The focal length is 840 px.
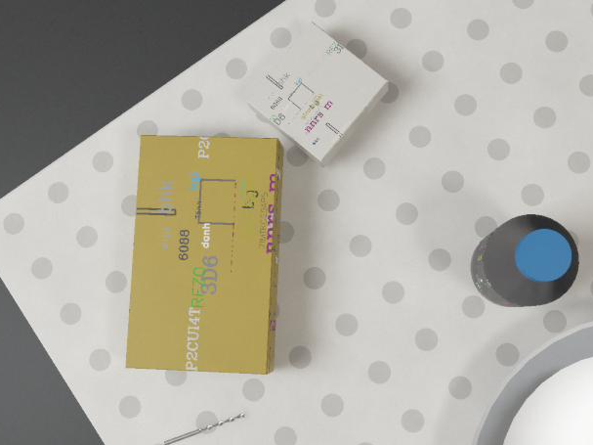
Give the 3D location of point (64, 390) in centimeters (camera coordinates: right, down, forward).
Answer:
(-43.5, 31.5, 159.2)

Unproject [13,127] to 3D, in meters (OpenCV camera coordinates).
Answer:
(-0.555, -0.186, 1.660)

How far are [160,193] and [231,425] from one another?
177 millimetres

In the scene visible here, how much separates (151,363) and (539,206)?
30.1 centimetres

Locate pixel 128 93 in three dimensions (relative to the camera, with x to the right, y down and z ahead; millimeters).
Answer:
(-327, -251, 1644)

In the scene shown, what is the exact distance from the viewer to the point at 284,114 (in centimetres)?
61.1

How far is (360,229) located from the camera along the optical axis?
2.047 feet

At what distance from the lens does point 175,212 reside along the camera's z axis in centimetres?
60.1

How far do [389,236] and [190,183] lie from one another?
150 mm

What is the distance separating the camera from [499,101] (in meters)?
0.62

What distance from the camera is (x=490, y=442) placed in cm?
57.4

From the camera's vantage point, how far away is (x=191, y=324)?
591 mm

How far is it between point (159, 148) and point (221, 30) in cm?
108.2

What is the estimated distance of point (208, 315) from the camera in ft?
1.94

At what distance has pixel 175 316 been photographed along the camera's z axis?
59.3 cm

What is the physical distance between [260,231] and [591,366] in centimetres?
25.4

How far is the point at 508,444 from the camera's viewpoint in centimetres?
59.3
